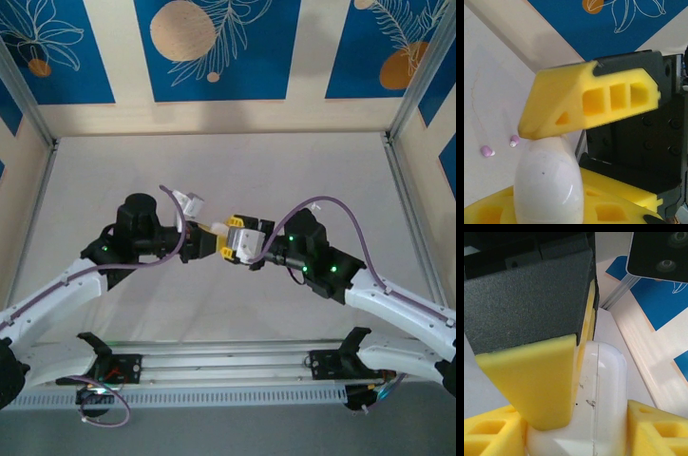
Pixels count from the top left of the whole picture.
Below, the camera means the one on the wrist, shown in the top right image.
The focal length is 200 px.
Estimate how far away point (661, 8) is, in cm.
53.5
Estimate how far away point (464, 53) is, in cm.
49.2
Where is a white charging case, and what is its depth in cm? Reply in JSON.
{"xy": [547, 192], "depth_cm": 5.5}
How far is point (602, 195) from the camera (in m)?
0.073
